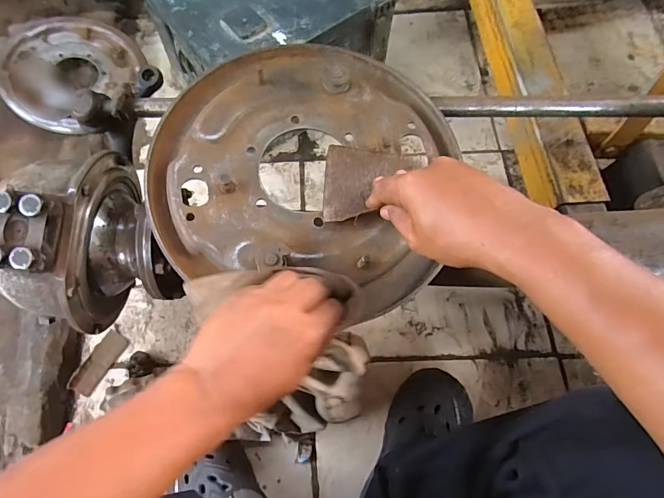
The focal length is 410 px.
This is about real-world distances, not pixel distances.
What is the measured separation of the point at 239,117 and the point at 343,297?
20.9 centimetres

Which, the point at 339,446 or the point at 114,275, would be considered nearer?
the point at 114,275

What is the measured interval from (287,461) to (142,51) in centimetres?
90.8

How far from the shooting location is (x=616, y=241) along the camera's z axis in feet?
1.287

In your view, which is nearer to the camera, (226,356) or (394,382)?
(226,356)

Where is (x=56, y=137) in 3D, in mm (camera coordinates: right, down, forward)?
(-572, -231, 784)

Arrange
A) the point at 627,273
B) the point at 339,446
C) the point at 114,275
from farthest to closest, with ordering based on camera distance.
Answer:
the point at 339,446 → the point at 114,275 → the point at 627,273

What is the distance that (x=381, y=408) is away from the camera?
0.657m

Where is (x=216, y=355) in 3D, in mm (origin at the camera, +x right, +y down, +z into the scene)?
(-76, 70, 258)

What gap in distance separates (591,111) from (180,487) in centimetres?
68.9

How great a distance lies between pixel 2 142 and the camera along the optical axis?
786mm

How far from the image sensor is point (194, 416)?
0.239 meters

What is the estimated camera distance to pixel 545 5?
975 mm

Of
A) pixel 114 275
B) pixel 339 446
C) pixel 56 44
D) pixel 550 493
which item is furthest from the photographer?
pixel 56 44

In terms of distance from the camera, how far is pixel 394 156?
404 mm

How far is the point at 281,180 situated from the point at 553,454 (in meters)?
0.637

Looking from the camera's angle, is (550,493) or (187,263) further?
(187,263)

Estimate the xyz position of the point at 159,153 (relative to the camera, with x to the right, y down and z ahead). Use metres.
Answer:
(-0.172, -0.095, 0.387)

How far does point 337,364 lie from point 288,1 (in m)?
0.608

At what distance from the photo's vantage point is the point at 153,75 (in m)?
0.489

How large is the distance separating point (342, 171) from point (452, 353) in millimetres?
439

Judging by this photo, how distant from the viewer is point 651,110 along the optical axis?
1.481 feet

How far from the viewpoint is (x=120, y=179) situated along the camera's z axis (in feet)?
1.389
